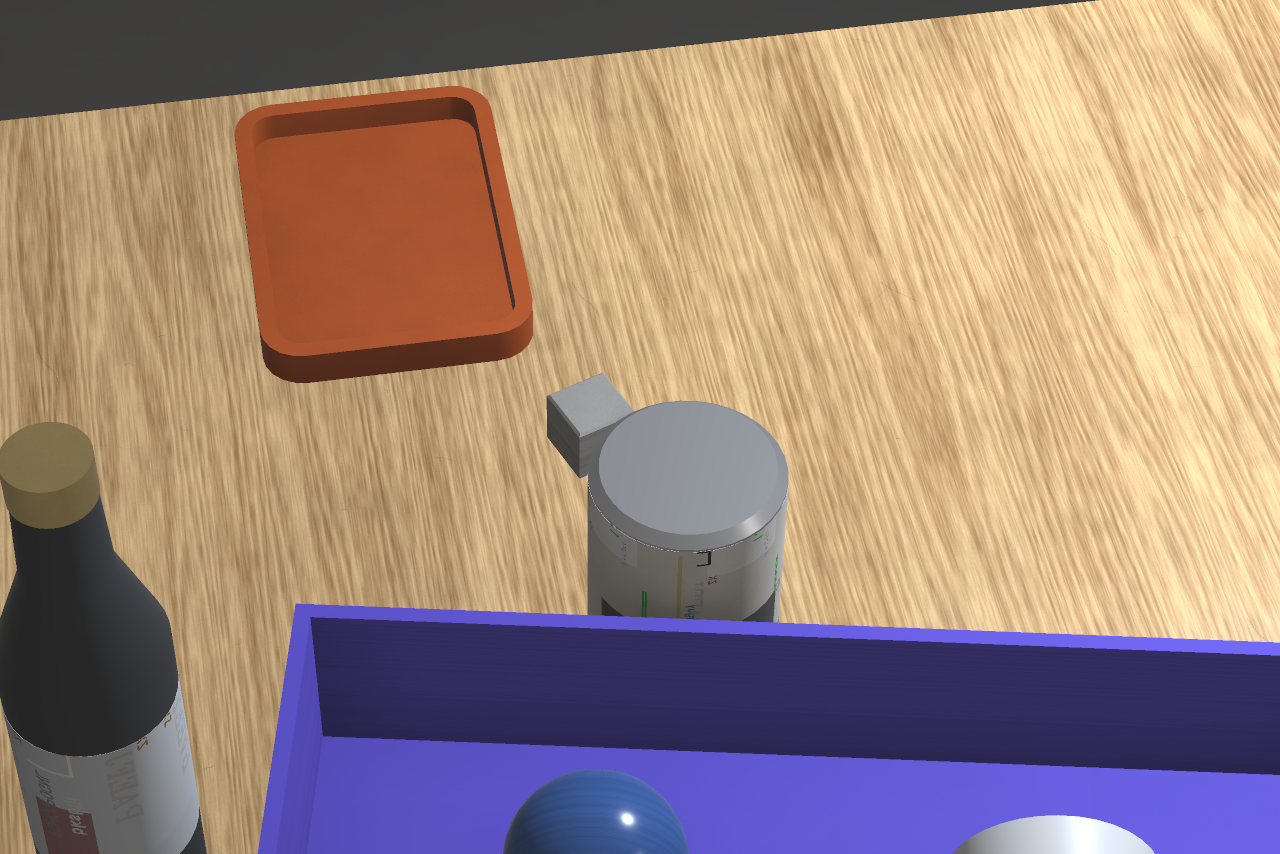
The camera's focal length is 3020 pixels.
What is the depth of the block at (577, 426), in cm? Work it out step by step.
Actual size: about 3.5 cm
Edges: (554, 445), (619, 393)
Apparent size = sqrt((619 - 554)^2 + (445 - 393)^2) = 83 px
Distance = focal length * actual size / apparent size = 3020 * 3.5 / 83 = 127.3 cm
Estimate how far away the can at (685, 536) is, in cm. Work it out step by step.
Actual size: about 8.2 cm
Edges: (682, 618), (691, 401)
Apparent size = sqrt((691 - 682)^2 + (618 - 401)^2) = 217 px
Distance = focal length * actual size / apparent size = 3020 * 8.2 / 217 = 114.1 cm
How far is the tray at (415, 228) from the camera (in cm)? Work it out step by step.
Actual size: about 11.6 cm
Edges: (249, 248), (514, 217)
Apparent size = sqrt((514 - 249)^2 + (248 - 217)^2) = 267 px
Distance = focal length * actual size / apparent size = 3020 * 11.6 / 267 = 131.2 cm
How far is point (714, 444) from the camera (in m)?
1.12
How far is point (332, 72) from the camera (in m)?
2.63
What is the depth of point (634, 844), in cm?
104.8
